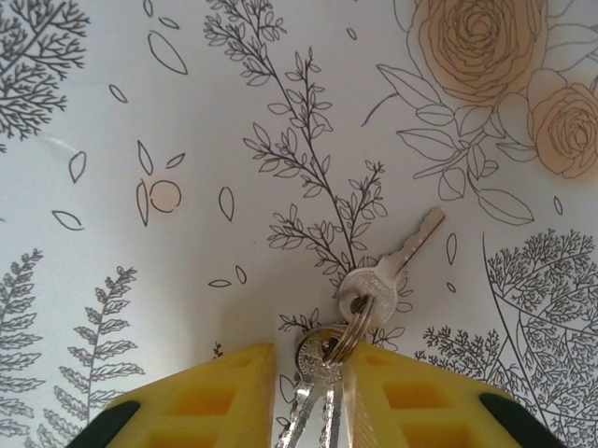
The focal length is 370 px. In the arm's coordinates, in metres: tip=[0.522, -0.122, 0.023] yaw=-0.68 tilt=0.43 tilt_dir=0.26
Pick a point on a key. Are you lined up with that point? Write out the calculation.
Key: pixel (378, 280)
Spot straight below the gripper: (306, 353)
Gap right in the picture: about 0.020 m
Gap up in the picture: about 0.018 m
Picture right, in the arm's axes = (cos(yaw), sin(yaw)) = (cos(-0.68), sin(-0.68)) = (0.778, -0.629)
Picture up, in the arm's axes = (-sin(yaw), cos(yaw)) = (0.629, 0.778)
Move = gap right * picture right + gap up * picture up = 0.020 * (0.778, -0.629) + 0.018 * (0.629, 0.778) = (0.027, 0.001) m
Target = tip + move = (0.522, -0.122) + (0.027, 0.001) = (0.549, -0.121) m
Distance to move = sqrt(0.027^2 + 0.001^2) = 0.027 m
Lined up (within 0.02 m)? 0.027 >= 0.02, so no
